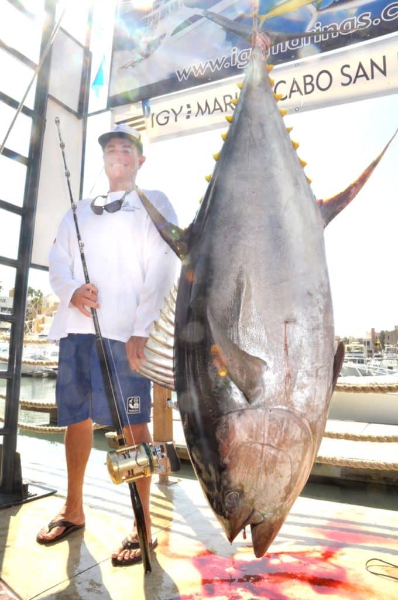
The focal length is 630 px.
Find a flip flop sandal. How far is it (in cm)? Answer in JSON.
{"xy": [62, 535], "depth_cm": 269.4}
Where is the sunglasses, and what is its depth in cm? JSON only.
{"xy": [109, 205], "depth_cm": 256.9}
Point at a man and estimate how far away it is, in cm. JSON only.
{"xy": [120, 320], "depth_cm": 252.8}
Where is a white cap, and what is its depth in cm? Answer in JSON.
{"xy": [122, 133], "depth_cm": 258.5}
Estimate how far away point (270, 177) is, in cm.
180.1
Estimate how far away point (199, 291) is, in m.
1.718
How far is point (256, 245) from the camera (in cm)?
171.5
